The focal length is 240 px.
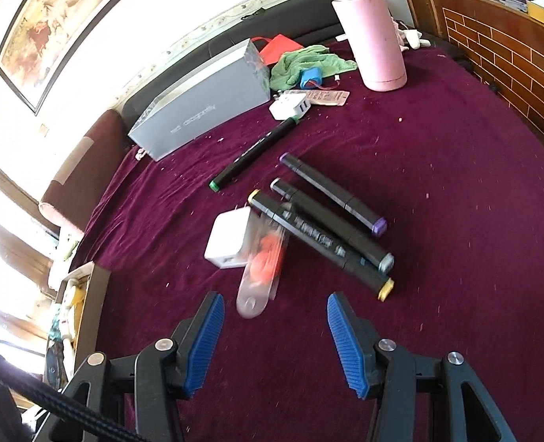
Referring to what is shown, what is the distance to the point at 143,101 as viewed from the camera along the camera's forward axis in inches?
52.28

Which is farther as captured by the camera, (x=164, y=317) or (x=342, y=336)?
(x=164, y=317)

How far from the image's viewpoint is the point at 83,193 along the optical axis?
46.25 inches

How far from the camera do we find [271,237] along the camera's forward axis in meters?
0.210

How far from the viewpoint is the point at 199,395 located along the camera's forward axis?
16.4 cm

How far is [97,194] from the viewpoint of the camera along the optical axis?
127.8cm

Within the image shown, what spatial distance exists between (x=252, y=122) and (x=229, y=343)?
0.325 metres

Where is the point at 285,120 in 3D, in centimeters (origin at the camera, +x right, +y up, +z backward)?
(1.7, 13.5, -30.8)

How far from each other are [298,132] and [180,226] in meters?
0.198

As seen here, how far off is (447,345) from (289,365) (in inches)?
4.39

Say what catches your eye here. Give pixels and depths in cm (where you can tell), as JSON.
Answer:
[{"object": "white charger", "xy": [229, 239], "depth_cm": 21.8}, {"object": "clear tube", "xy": [262, 270]}]

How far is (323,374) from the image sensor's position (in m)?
0.138

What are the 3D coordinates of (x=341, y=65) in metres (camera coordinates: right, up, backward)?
(0.119, 0.273, -0.350)

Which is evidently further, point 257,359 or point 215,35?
point 215,35

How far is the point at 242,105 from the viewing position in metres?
0.394

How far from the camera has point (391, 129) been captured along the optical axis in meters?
0.232

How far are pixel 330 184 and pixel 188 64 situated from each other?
1.445 m

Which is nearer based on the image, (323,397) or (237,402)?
(323,397)
